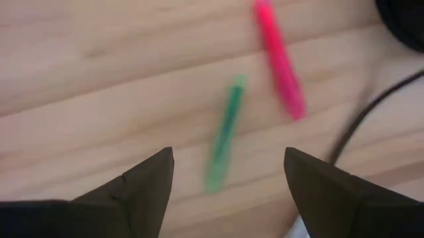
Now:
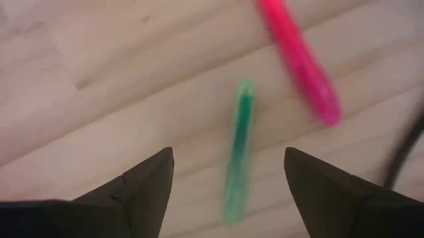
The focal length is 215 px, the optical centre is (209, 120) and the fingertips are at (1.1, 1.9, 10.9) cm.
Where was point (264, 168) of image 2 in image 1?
[244, 149]
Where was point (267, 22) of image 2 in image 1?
[261, 33]
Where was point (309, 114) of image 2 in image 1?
[280, 110]
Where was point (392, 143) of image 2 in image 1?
[334, 139]
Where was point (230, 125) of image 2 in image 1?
[217, 111]
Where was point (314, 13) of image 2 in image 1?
[296, 33]
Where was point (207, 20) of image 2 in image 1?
[214, 21]
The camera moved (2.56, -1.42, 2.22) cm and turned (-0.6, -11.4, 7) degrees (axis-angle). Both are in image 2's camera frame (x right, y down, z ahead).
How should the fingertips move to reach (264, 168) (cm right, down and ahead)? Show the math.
Match in image 1: (244, 149)
Lens distortion: small
Without the rotation = (244, 149) rotated by (0.6, 11.4, -7) degrees = (293, 141)
Shift in x = 293 - 264 = 29 px
Pixels from centre = 293 - 209 = 84 px
Depth = (focal length * move right - pixels from centre * move ahead) / shift = (215 * 2.56 - 84 * 2.22) / 29 = (550.4 - 186.48) / 29 = 363.92 / 29 = 12.5 cm
Right of the camera = (x - centre x) * depth / focal length = (264 - 209) * 12.5 / 215 = 3.2 cm
Down from the camera = (y - centre y) * depth / focal length = (168 - 120) * 12.5 / 215 = 2.8 cm
Offset = (right, down, depth) - fingertips = (3.2, 2.8, 12.5) - (1.1, 1.9, 10.9) = (2.1, 0.9, 1.6) cm
Between the fingers? maybe
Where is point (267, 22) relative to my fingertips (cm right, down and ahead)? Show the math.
Match in image 1: (261, 33)
Lens distortion: small
Without the rotation = (261, 33) rotated by (0.6, 11.4, -7) degrees = (297, 16)
Shift in x = 297 - 267 = 30 px
Pixels from centre = 297 - 209 = 88 px
Depth = (focal length * move right - pixels from centre * move ahead) / shift = (215 * 2.56 - 88 * 2.22) / 30 = (550.4 - 195.36) / 30 = 355.04 / 30 = 11.8 cm
Right of the camera = (x - centre x) * depth / focal length = (267 - 209) * 11.8 / 215 = 3.2 cm
Down from the camera = (y - centre y) * depth / focal length = (22 - 120) * 11.8 / 215 = -5.4 cm
Offset = (right, down, depth) - fingertips = (3.2, -5.4, 11.8) - (1.1, 1.9, 10.9) = (2.1, -7.3, 0.9) cm
Between the fingers? no
